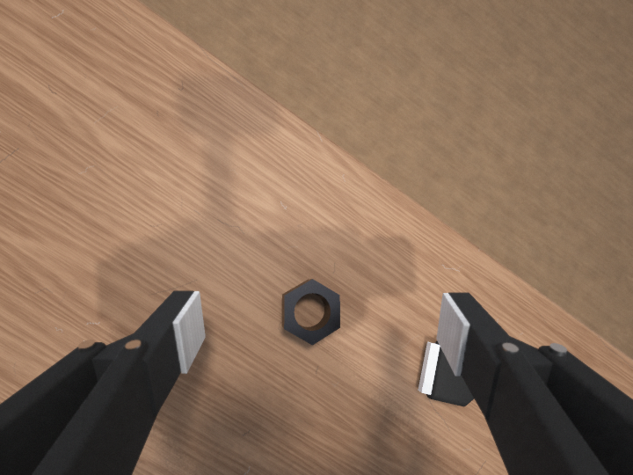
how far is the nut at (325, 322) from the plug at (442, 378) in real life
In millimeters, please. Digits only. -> 81
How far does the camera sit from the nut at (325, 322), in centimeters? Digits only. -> 20.2
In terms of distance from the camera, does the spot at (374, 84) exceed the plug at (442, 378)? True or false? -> true
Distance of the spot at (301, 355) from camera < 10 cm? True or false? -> false
